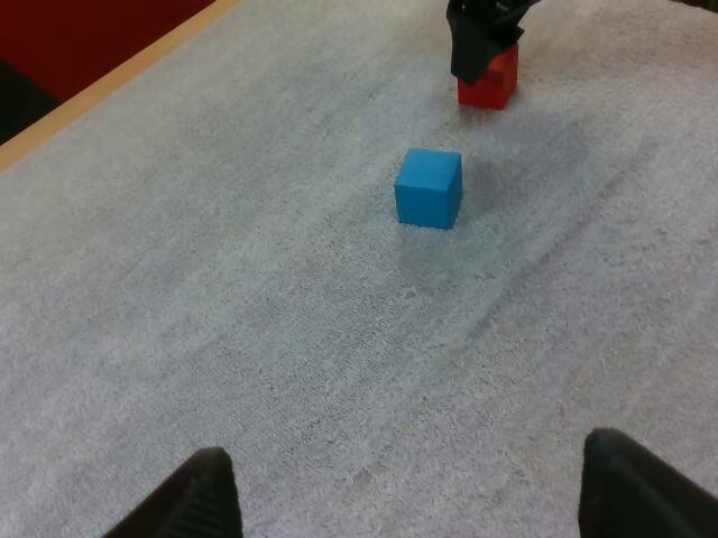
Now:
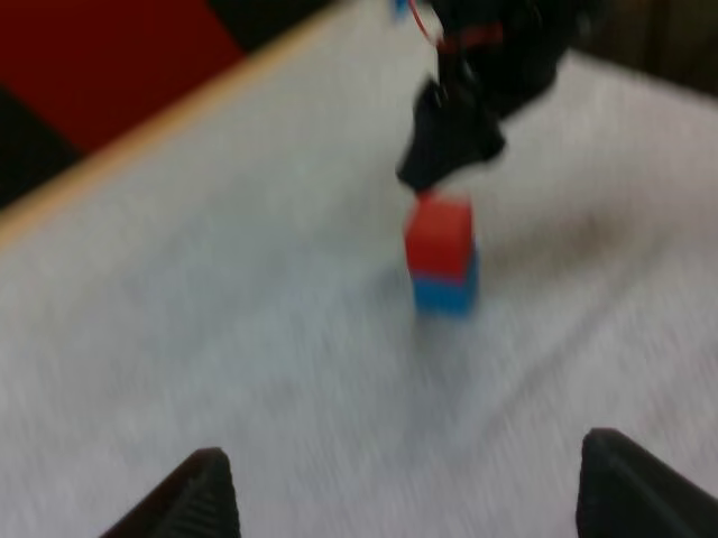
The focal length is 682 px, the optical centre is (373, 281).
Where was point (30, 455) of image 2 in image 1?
[22, 385]
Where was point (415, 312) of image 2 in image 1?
[400, 224]
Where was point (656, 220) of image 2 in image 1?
[645, 116]
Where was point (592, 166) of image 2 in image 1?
[579, 63]
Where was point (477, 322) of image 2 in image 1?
[463, 230]
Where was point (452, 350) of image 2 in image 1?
[439, 260]
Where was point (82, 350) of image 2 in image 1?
[65, 279]
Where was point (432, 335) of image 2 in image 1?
[418, 246]
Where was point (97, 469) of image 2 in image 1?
[89, 394]
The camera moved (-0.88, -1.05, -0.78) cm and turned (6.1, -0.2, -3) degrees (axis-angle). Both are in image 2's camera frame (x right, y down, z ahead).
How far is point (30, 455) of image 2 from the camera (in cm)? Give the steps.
Match in image 1: (22, 385)
Lens distortion: small
With the camera's turn undone = (22, 385) rotated by (-6.1, 0.2, 3) degrees = (11, 441)
Parallax in x = 11 - 30 = -19 px
Pixels from centre = 11 - 373 = -362 px
Depth = (focal length * move right - pixels from centre * move ahead) / parallax = (682 * (-0.88) - (-362) * (-0.78)) / (-19) = (-600.16 - 282.36) / (-19) = -882.52 / (-19) = 46.4 cm
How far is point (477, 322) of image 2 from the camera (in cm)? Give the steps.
Match in image 1: (463, 230)
Lens distortion: small
With the camera's turn undone = (463, 230) rotated by (-6.1, 0.2, 3) degrees = (466, 308)
Parallax in y = 308 - 322 = -14 px
Pixels from centre = 308 - 281 = 27 px
Depth = (focal length * move down - pixels from centre * move ahead) / parallax = (682 * (-1.05) - 27 * (-0.78)) / (-14) = (-716.1 - (-21.06)) / (-14) = -695.04 / (-14) = 49.6 cm
